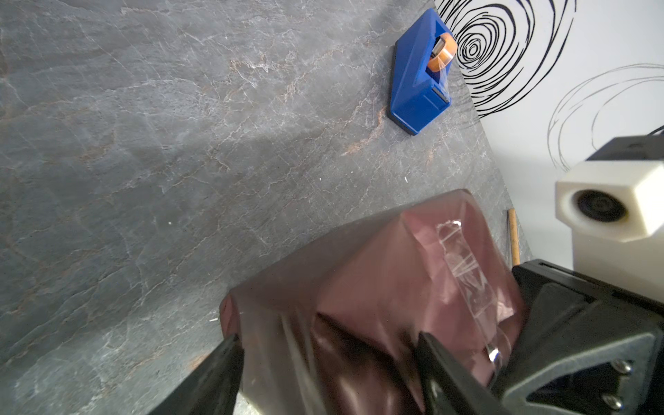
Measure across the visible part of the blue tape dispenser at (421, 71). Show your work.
True span ~ 8.1 cm
Edge pixels: (391, 68), (447, 74)
Span in pixels = sqrt((447 - 391)**2 + (74 - 68)**2) = 56 px
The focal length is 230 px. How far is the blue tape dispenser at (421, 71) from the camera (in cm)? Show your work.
Depth = focal length * true span / span in pixels = 230 * 8.1 / 56 = 33.3 cm
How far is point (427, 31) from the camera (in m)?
0.323
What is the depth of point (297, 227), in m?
0.220
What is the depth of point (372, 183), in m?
0.290
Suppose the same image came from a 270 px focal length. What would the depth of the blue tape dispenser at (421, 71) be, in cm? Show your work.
Depth = focal length * true span / span in pixels = 270 * 8.1 / 56 = 39.1 cm
